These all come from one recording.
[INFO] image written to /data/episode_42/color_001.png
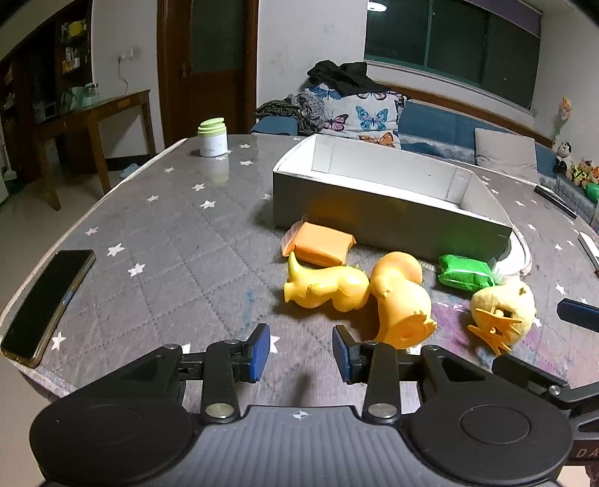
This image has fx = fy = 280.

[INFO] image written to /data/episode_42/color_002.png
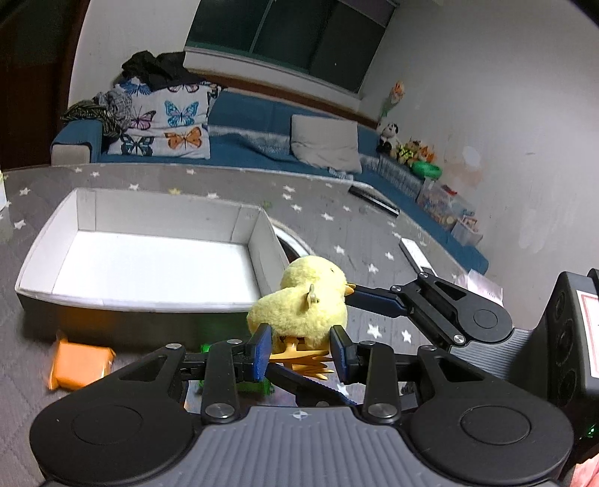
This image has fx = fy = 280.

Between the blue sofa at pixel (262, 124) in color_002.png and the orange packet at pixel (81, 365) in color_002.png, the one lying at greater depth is the blue sofa.
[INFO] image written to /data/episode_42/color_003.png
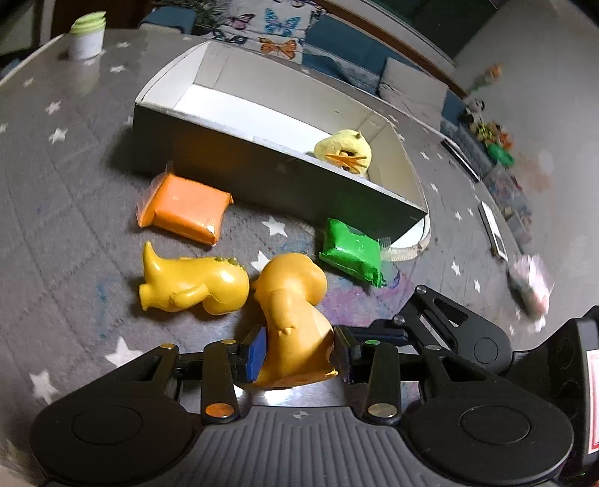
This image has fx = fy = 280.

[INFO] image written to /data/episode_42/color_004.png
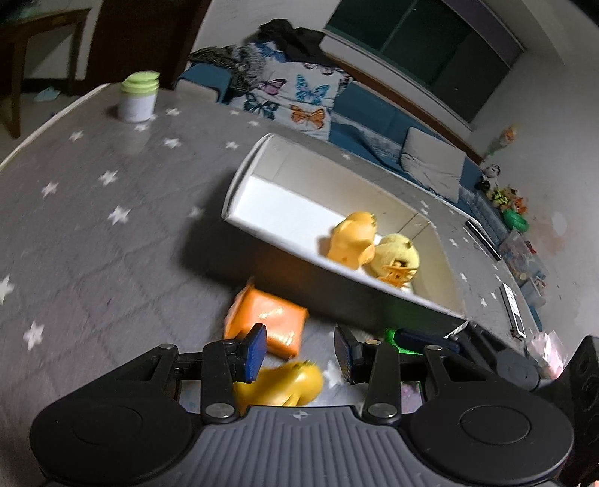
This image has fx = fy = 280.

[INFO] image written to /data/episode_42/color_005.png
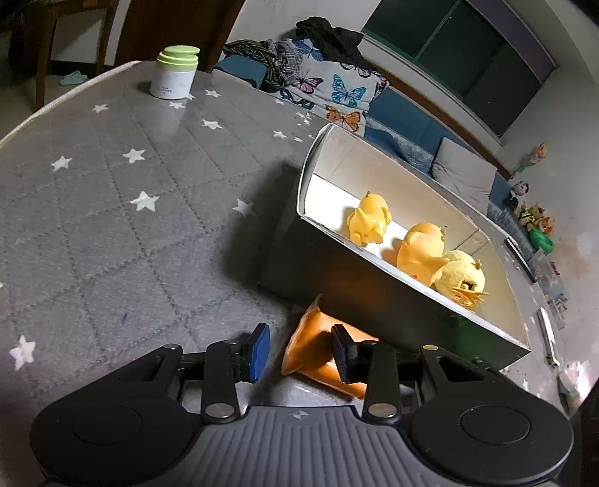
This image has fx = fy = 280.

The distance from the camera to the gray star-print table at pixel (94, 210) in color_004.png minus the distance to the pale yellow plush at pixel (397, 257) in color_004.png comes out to -8.7 centimeters.
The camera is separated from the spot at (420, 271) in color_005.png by 23.9 centimeters.
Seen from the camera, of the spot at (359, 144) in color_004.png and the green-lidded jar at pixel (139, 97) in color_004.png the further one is the spot at (359, 144) in color_004.png.
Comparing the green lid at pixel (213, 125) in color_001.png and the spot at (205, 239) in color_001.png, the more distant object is the green lid at pixel (213, 125) in color_001.png.
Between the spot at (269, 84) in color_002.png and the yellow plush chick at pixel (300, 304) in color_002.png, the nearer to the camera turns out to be the yellow plush chick at pixel (300, 304) in color_002.png.
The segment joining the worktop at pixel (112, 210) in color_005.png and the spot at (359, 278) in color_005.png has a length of 18.7 centimeters.
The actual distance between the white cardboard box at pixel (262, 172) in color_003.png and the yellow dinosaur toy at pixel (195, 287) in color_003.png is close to 10.7 centimeters.
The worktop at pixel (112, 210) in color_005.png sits 17.5 centimeters from the camera.
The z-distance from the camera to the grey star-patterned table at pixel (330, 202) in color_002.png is 66.6 centimeters.
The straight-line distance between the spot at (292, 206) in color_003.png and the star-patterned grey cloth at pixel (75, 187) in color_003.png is 19.8 centimeters.
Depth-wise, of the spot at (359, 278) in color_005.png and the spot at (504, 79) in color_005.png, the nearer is the spot at (359, 278) in color_005.png.
